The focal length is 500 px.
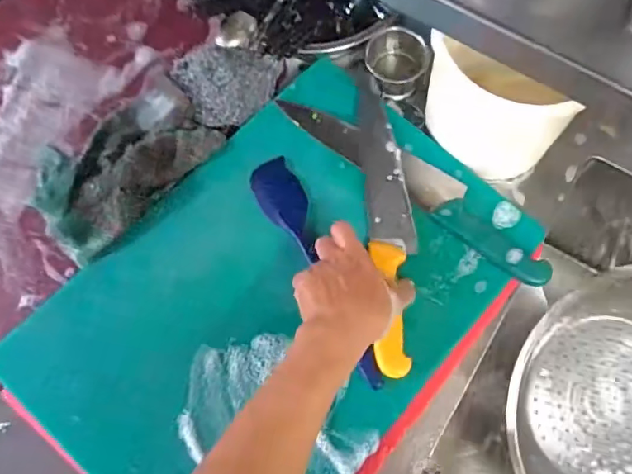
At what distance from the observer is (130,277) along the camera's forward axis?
0.559 metres

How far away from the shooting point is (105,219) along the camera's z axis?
57.1 centimetres

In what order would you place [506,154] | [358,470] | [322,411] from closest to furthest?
[322,411] → [358,470] → [506,154]

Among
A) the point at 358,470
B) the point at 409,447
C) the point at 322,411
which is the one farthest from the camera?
the point at 409,447

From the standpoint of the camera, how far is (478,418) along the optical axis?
0.803 metres

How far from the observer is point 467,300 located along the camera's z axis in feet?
1.721

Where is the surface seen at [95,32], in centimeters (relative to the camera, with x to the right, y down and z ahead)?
(-27.7, -25.9, 69.7)

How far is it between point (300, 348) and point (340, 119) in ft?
1.011

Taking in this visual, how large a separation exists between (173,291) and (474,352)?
1.096ft

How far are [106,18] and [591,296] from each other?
80.6 centimetres

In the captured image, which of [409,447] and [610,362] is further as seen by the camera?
[610,362]

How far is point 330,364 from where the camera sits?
1.283 feet

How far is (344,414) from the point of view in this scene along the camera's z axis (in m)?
0.490

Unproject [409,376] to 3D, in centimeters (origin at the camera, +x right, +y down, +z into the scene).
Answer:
(9.5, 14.1, 49.8)

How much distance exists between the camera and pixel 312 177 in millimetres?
583

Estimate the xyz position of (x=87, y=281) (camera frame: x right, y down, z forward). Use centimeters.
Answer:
(-23.8, 4.8, 56.3)

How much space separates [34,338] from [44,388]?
0.053m

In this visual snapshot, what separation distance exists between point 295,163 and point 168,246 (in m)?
0.166

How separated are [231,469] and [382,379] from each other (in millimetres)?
196

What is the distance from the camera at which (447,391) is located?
531mm

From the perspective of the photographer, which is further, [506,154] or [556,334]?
[556,334]

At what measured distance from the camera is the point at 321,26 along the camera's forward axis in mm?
633
